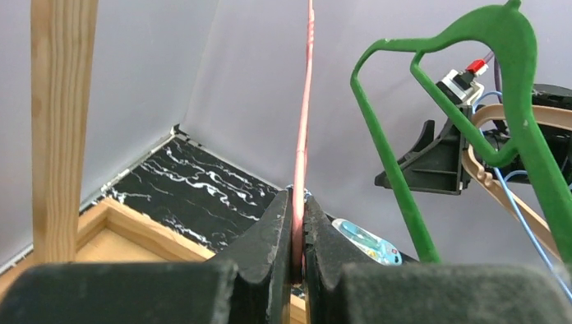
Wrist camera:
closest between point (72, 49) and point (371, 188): point (72, 49)
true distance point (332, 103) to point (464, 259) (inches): 18.6
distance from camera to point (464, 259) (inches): 31.2
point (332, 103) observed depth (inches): 27.8
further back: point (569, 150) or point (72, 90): point (569, 150)
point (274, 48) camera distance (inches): 27.4
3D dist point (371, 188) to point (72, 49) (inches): 24.0
